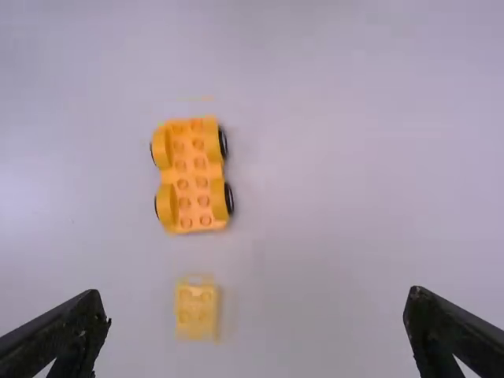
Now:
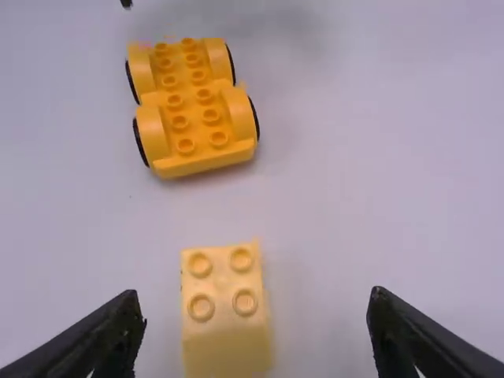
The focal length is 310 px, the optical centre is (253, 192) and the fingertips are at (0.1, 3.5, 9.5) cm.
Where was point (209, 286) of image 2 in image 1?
[188, 306]
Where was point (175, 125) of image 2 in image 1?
[180, 204]
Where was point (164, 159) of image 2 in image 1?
[172, 226]
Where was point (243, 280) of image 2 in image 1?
[205, 305]
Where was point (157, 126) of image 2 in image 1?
[168, 205]
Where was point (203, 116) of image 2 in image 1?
[197, 202]
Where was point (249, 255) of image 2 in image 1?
[209, 294]
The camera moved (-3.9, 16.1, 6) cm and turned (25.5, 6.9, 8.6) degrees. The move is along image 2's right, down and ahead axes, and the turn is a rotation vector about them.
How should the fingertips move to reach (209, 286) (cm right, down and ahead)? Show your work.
In image 1: (188, 306)
Lens distortion: small
With the camera's turn undone = (188, 306) rotated by (-25.5, -6.9, -8.6) degrees = (154, 536)
Disparity in y = 536 - 286 = 250 px
Pixels from centre = 536 - 192 = 344 px
Depth = (focal length · move down - pixels from centre · move ahead) / disparity = (310 · 16.1 - 344 · 6) / 250 = (4991 - 2064) / 250 = 2927 / 250 = 11.7 cm
Right of the camera = (x - centre x) · depth / focal length = (209 - 253) · 11.7 / 310 = -1.7 cm
Down from the camera = (y - centre y) · depth / focal length = (286 - 192) · 11.7 / 310 = 3.5 cm
Offset = (right, down, depth) - fingertips = (-1.7, 3.5, 11.7) - (0.1, 3.5, 9.5) = (-1.8, 0.0, 2.2) cm
Between the fingers? no
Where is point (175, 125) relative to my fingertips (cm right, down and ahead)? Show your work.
In image 1: (180, 204)
Lens distortion: small
With the camera's turn undone = (180, 204) rotated by (-25.5, -6.9, -8.6) degrees = (140, 375)
Disparity in y = 375 - 125 = 250 px
Pixels from centre = 375 - 192 = 183 px
Depth = (focal length · move down - pixels from centre · move ahead) / disparity = (310 · 16.1 - 183 · 6) / 250 = (4991 - 1098) / 250 = 3893 / 250 = 15.6 cm
Right of the camera = (x - centre x) · depth / focal length = (175 - 253) · 15.6 / 310 = -3.9 cm
Down from the camera = (y - centre y) · depth / focal length = (125 - 192) · 15.6 / 310 = -3.4 cm
Offset = (right, down, depth) - fingertips = (-3.9, -3.4, 15.6) - (0.1, 3.5, 9.5) = (-4.0, -6.9, 6.1) cm
Between the fingers? no
